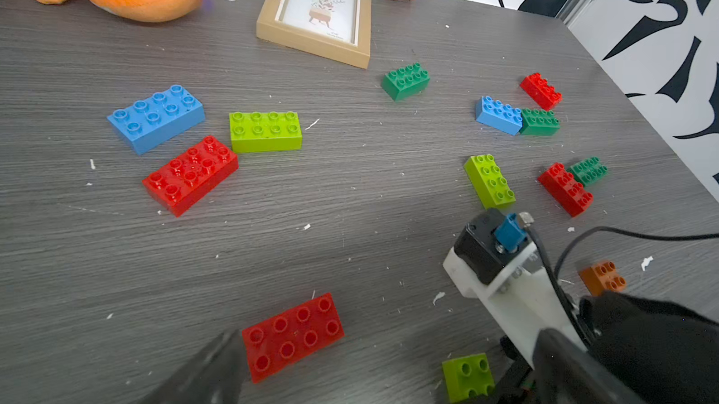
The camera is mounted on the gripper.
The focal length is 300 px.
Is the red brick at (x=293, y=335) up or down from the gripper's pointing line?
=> down
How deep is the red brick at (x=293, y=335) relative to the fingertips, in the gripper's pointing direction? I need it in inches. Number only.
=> 3.1
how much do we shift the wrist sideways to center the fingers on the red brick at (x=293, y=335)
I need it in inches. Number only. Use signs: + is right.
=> -2.5
